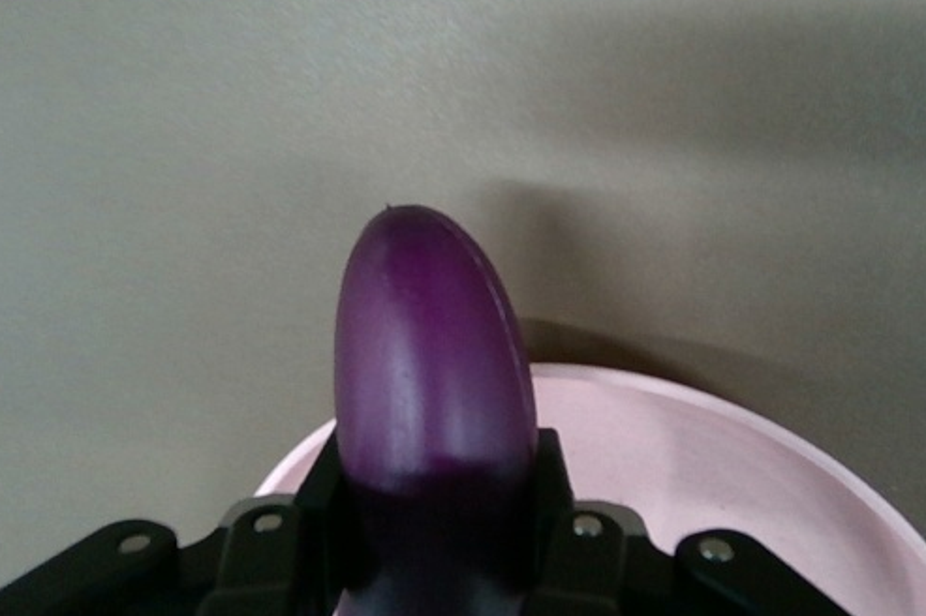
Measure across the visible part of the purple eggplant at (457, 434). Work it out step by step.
True span ≈ 3.5 cm
Opposite edges: (339, 434), (536, 434)
Span in pixels = 536 − 339 = 197 px
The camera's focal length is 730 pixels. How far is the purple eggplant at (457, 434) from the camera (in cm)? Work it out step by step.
Distance from the camera = focal length × true span / span in pixels = 730 × 3.5 / 197 = 13.0 cm
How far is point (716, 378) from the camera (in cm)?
18.4
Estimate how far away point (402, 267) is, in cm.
12.4
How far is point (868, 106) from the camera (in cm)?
16.5
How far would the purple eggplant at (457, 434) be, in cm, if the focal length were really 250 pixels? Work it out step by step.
Distance from the camera = focal length × true span / span in pixels = 250 × 3.5 / 197 = 4.4 cm
